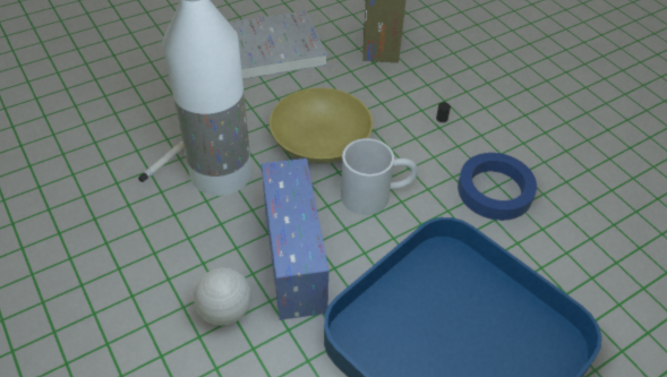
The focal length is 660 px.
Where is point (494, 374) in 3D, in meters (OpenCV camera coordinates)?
(0.186, 0.215, 0.760)

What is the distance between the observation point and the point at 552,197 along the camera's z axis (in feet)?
3.093

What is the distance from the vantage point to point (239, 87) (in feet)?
2.702

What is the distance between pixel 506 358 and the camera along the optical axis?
773 millimetres

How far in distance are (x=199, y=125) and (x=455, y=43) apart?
55.3cm

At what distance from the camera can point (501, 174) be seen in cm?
97.0

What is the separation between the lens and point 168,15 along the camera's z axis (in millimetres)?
1212

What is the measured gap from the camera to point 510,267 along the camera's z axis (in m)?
0.837

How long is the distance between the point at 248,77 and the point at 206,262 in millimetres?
370

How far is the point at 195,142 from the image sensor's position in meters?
0.857

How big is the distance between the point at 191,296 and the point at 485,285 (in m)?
0.369

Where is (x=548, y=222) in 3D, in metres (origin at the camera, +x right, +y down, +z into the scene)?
(0.301, 0.048, 0.913)

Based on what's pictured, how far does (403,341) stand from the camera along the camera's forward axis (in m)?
0.786

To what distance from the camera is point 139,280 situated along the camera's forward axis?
83.9 cm

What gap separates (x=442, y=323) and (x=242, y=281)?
0.807 ft

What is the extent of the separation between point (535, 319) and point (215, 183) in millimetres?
456

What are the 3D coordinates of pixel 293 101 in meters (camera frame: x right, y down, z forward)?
(-0.061, -0.135, 1.020)

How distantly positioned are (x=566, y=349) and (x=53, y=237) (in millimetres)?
665
